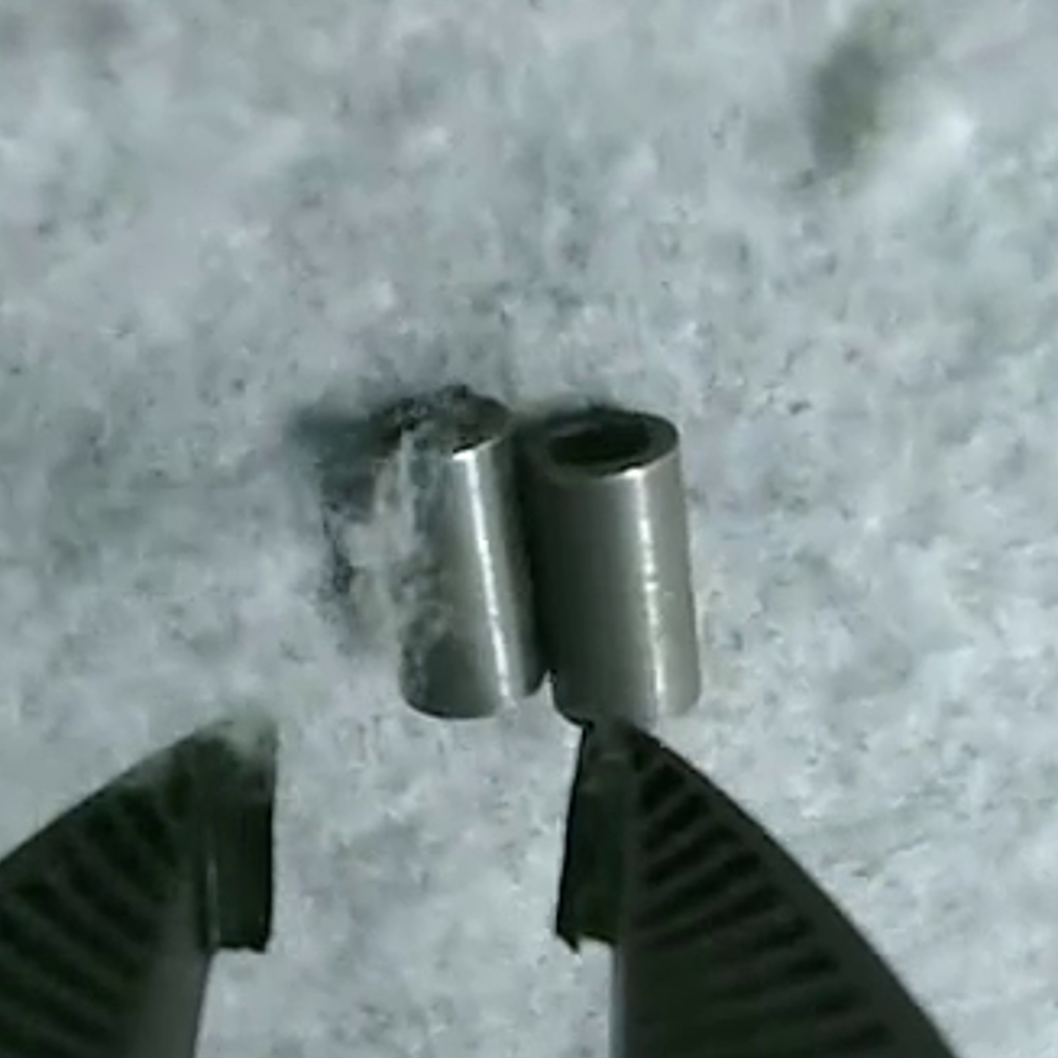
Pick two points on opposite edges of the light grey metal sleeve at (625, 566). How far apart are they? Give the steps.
Real span ≈ 1.8 cm
Edge pixels: (533, 578), (691, 558)
Span in the image = √((691 − 533)² + (578 − 558)²) = 159 px
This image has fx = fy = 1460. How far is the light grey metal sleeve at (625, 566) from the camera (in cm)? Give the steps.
Depth = focal length × real span / span in the image = 1460 × 1.8 / 159 = 16.5 cm
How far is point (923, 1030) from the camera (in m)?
0.091
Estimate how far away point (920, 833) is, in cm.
19.2
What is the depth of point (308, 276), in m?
0.162
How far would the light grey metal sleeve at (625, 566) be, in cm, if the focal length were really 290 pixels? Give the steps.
Depth = focal length × real span / span in the image = 290 × 1.8 / 159 = 3.3 cm
